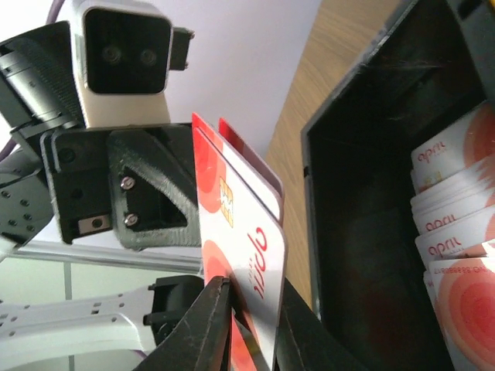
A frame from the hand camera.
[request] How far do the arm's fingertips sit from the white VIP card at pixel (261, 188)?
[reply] 45 mm
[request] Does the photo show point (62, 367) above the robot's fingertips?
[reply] no
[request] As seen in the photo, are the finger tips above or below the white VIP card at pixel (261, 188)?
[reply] below
